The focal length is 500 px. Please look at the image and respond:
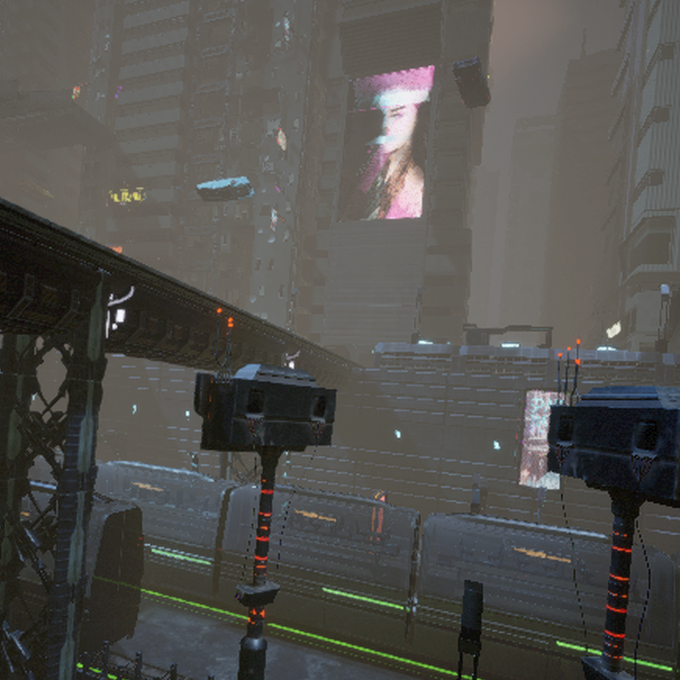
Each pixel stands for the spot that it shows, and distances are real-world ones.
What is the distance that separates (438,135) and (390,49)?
906 cm

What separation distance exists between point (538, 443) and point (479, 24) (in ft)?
139

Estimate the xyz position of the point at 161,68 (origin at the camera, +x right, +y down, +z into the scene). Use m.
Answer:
(-20.69, -30.58, 59.06)

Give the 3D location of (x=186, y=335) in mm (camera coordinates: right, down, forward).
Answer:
(-5213, -116, 16452)

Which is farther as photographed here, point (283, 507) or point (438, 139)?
point (438, 139)

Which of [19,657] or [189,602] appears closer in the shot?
[19,657]

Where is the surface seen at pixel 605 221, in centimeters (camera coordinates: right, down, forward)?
(3318, -1446, 7127)

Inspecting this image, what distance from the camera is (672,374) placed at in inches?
1322

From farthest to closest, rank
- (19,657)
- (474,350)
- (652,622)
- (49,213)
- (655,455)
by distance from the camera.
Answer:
(49,213)
(474,350)
(652,622)
(19,657)
(655,455)

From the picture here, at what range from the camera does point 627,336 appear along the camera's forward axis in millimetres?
54115

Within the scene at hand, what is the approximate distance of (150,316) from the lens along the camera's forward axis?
15213 millimetres

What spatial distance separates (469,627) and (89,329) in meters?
11.2

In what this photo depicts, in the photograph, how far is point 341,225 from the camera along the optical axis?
52.2 meters

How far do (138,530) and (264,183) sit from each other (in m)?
46.7

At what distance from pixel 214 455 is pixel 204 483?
2.60 m

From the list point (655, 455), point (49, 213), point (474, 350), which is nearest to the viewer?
point (655, 455)

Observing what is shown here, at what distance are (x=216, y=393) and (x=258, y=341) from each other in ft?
40.3

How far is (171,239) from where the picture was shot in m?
56.8

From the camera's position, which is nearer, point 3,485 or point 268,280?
point 3,485

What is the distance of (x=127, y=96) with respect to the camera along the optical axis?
196 ft

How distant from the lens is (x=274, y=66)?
5865 centimetres

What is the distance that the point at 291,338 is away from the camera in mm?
24909

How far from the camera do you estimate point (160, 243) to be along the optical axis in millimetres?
55834
